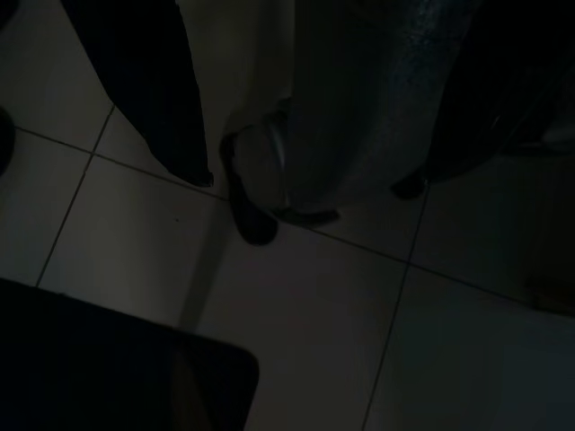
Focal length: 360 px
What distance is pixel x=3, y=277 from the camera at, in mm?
roughly 546 millimetres

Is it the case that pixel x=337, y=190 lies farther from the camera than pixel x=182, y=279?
no

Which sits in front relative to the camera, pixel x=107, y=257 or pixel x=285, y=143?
pixel x=285, y=143

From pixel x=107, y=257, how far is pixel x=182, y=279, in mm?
roughly 127 millimetres

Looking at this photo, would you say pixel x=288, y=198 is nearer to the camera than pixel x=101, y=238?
yes

